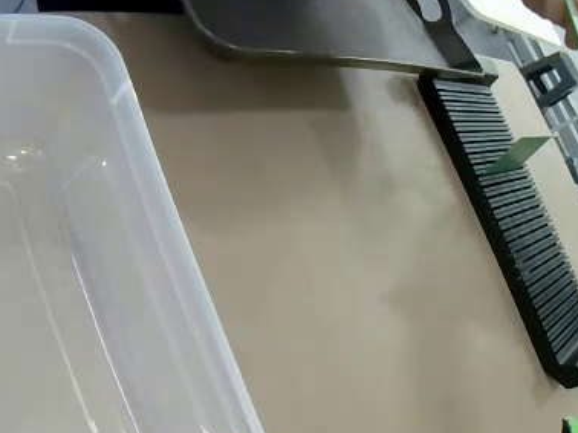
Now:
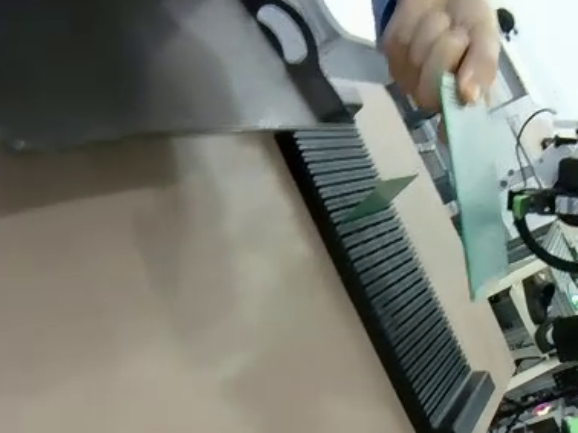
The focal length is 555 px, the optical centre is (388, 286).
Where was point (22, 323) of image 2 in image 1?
[222, 221]
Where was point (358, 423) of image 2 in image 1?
[494, 349]
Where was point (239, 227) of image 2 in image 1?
[396, 169]
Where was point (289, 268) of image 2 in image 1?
[438, 208]
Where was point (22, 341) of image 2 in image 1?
[221, 235]
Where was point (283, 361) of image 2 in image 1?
[433, 285]
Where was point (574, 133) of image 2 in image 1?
out of view
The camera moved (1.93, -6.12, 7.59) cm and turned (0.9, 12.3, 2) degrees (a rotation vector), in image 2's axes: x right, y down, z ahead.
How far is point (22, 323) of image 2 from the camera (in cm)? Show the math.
Same point in image 1: (222, 221)
Lens distortion: too large to triangulate
Depth by eye ≈ 30.0 cm
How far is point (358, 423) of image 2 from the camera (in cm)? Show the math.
Same point in image 1: (494, 349)
Lens distortion: small
Corrected for the turn = (494, 349) rotated by (-0.9, -12.3, -2) degrees = (376, 355)
Parallax in y = 355 - 423 = -68 px
Pixels from centre = 355 - 286 = 69 px
Depth = (focal length × move down - pixels from centre × move ahead) / parallax = (555 × (-6.12) - 69 × 7.59) / (-68) = (-3396.6 - 523.71) / (-68) = -3920.31 / (-68) = 57.7 cm
